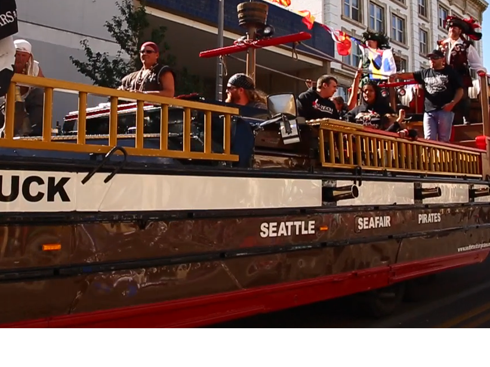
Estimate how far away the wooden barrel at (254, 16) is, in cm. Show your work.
Endpoints: (237, 12), (268, 12)
True size: about 35.4 cm
Apparent size = 268 - 237 = 31 px
Focal length: about 560 px
Depth = focal length * true size / apparent size = 560 * 35.4 / 31 = 639.5 cm
